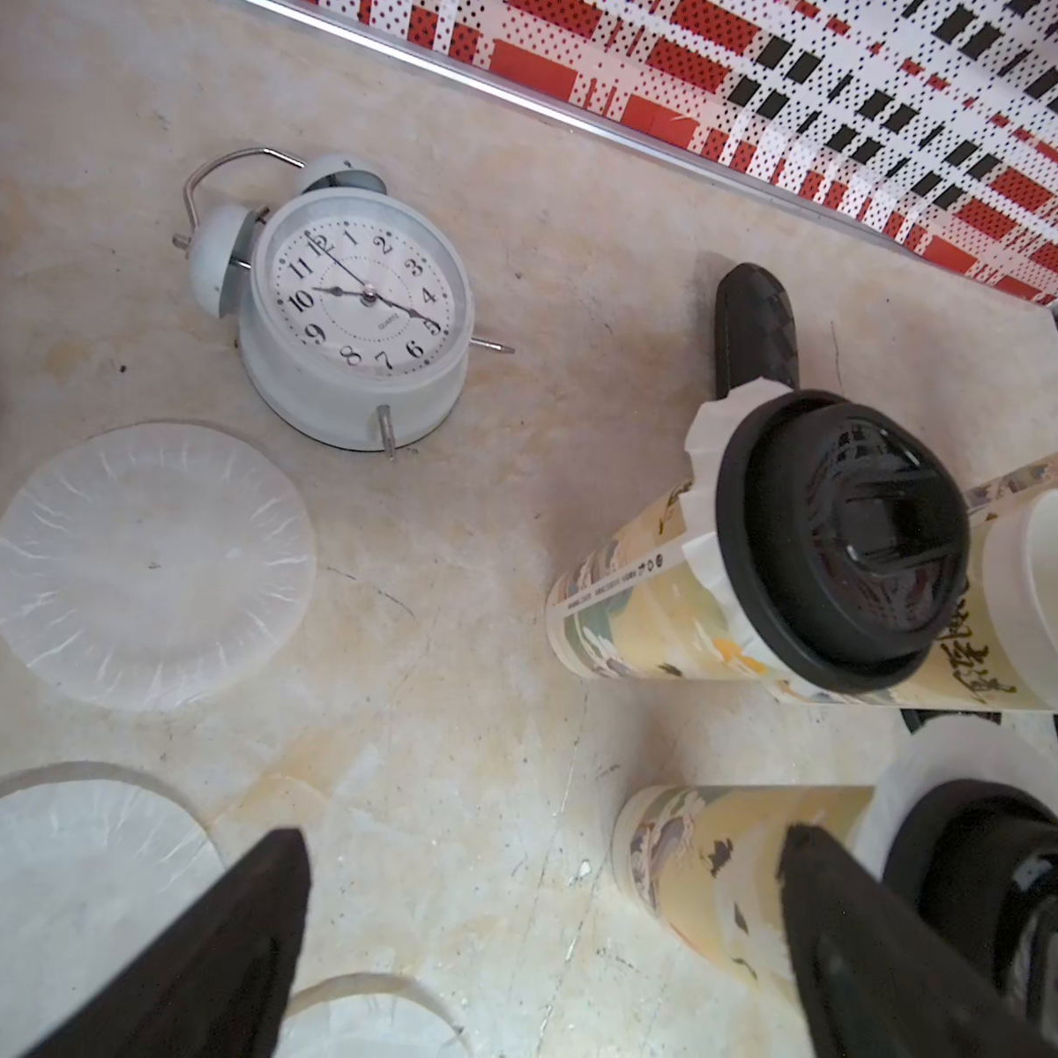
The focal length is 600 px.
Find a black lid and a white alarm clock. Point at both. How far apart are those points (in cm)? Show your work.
Black lid: at (842, 516), depth ≈ 17.1 cm
White alarm clock: at (342, 280), depth ≈ 28.8 cm
Offset across the image ≈ 21.2 cm
Depth offset = 28.8 - 17.1 = 11.7 cm
Straight-line distance = sqrt(offset across the image^2 + depth offset^2) = sqrt(21.2^2 + 11.7^2) = 24.2 cm
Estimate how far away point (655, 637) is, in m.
0.23
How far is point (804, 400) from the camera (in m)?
0.19
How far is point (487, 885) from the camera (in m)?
0.28
